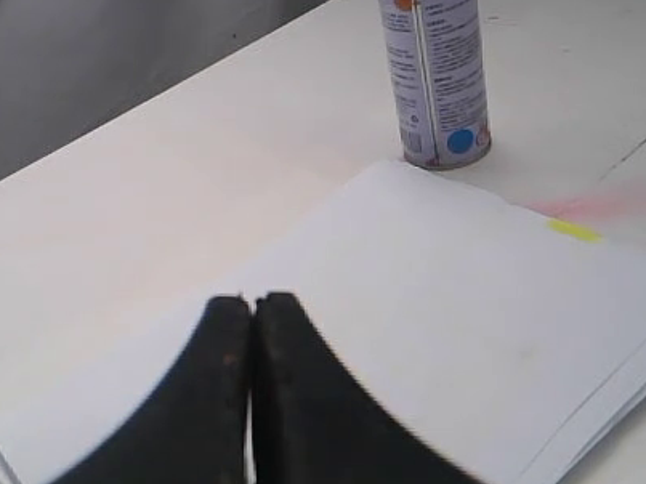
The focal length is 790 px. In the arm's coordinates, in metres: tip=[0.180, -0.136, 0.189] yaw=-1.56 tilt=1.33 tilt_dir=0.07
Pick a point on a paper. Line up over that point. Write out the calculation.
Paper: at (457, 322)
Where the gripper would land: below the picture
Error right in the picture ~ 0.063 m
Error up in the picture ~ 0.212 m
Picture right, in the arm's axes = (cos(yaw), sin(yaw)) = (cos(-1.56), sin(-1.56)) = (0.011, -1.000)
Picture up, in the arm's axes = (-sin(yaw), cos(yaw)) = (1.000, 0.011)
Move = error right * picture right + error up * picture up = 0.063 * (0.011, -1.000) + 0.212 * (1.000, 0.011) = (0.213, -0.061) m
Goal = tip + move = (0.180, -0.136) + (0.213, -0.061) = (0.393, -0.197) m
Distance to move = sqrt(0.213**2 + (-0.061)**2) = 0.222 m
Lined up before moving (within 0.02 m)? 0.222 >= 0.02, so no
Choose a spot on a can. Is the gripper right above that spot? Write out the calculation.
Can: at (433, 64)
Where the gripper would land: below the picture
Error right in the picture ~ 0.085 m
Error up in the picture ~ 0.366 m
Picture right, in the arm's axes = (cos(yaw), sin(yaw)) = (cos(-1.56), sin(-1.56)) = (0.011, -1.000)
Picture up, in the arm's axes = (-sin(yaw), cos(yaw)) = (1.000, 0.011)
Move = error right * picture right + error up * picture up = 0.085 * (0.011, -1.000) + 0.366 * (1.000, 0.011) = (0.367, -0.081) m
Goal = tip + move = (0.180, -0.136) + (0.367, -0.081) = (0.547, -0.217) m
Distance to move = sqrt(0.367**2 + (-0.081)**2) = 0.376 m
Lined up (within 0.02 m)? 0.376 >= 0.02, so no
